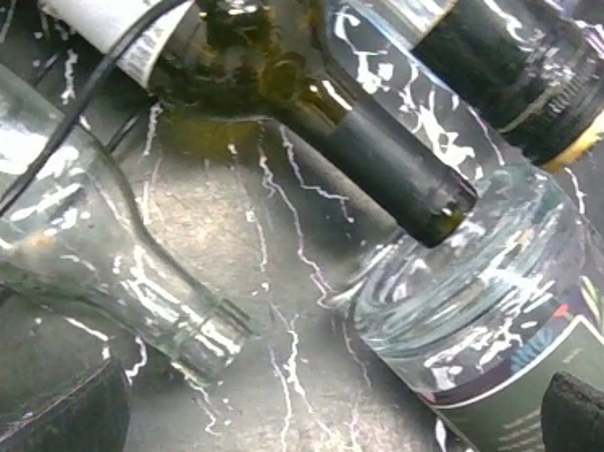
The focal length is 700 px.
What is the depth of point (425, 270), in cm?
25.1
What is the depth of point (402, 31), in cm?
16.0
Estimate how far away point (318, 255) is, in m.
0.30
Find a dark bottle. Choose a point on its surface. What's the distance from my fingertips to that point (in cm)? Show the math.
Where the fingertips would meet: at (329, 380), depth: about 14.9 cm
Dark bottle: at (246, 65), depth: about 22.9 cm
Forward = object depth - fingertip depth = 22.9 - 14.9 = 8.0 cm
Right of the fingertips: about -2.9 cm
Down from the fingertips: about -9.4 cm
Straight-line distance = sqrt(forward^2 + right^2 + down^2) = sqrt(8.0^2 + (-2.9)^2 + (-9.4)^2) = 12.7 cm
